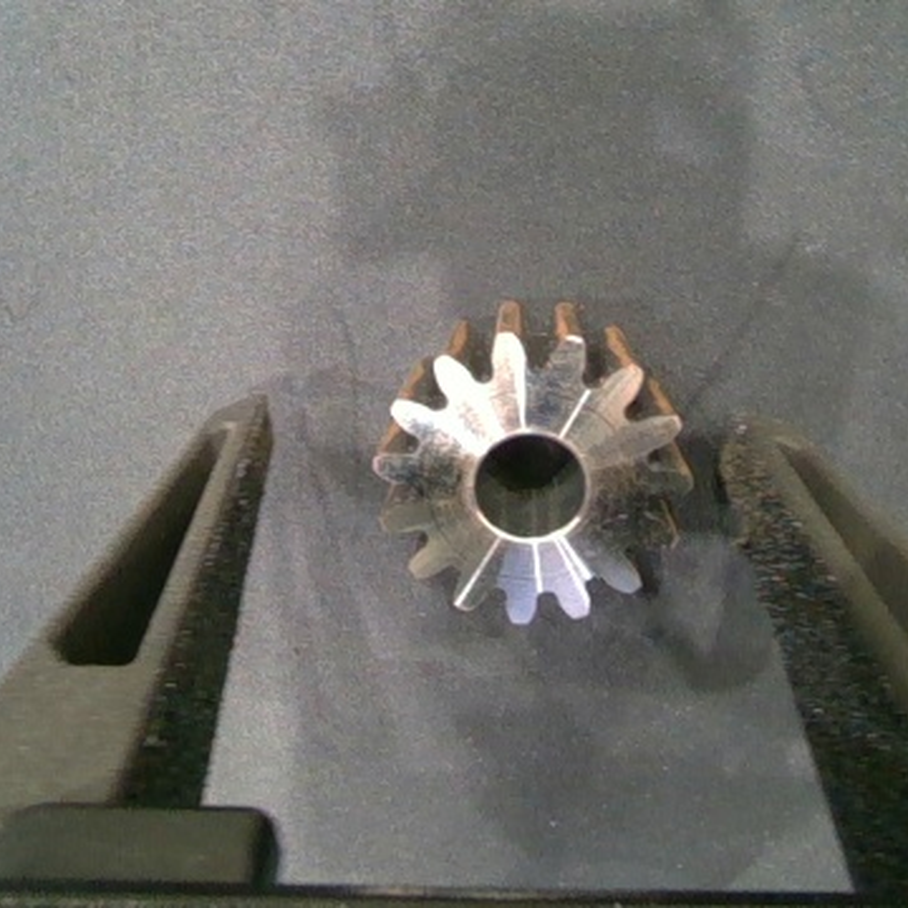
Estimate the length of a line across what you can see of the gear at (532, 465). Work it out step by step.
Real size ≈ 4.1 cm
Opposite edges: (416, 534), (659, 391)
Apparent size = sqrt((659 - 416)^2 + (534 - 391)^2) = 282 px
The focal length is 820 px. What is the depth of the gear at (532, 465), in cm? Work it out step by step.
Distance from the camera = focal length * real size / apparent size = 820 * 4.1 / 282 = 11.9 cm
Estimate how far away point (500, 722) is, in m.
0.16
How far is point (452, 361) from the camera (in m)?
0.12
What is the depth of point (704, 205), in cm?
12.1
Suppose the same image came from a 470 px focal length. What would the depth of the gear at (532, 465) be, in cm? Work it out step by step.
Distance from the camera = focal length * real size / apparent size = 470 * 4.1 / 282 = 6.8 cm
